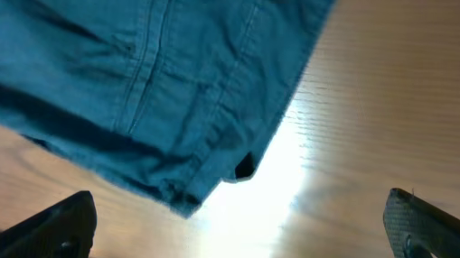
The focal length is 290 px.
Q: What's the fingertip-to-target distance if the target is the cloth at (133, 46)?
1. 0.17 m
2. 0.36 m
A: 1.
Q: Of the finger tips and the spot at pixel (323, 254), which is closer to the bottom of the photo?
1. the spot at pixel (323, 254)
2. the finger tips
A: 1.
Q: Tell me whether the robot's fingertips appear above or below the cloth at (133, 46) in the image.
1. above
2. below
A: 2.
